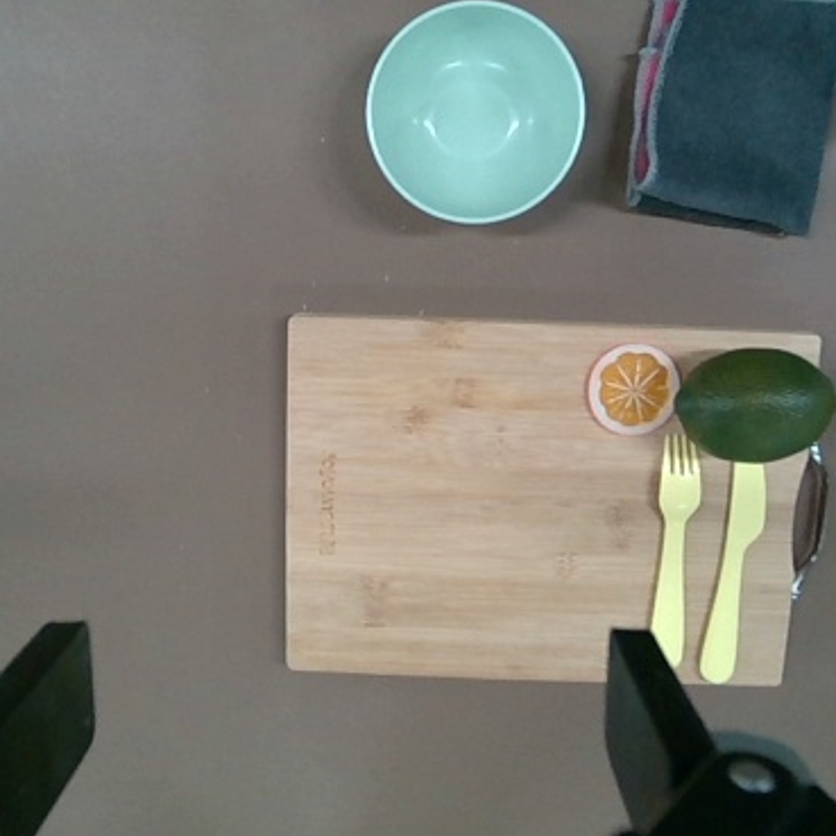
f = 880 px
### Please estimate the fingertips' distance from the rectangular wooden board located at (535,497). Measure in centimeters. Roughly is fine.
41

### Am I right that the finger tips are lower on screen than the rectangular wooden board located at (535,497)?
yes

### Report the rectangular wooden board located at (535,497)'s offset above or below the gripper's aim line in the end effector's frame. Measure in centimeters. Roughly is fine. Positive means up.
-9

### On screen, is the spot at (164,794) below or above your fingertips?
below

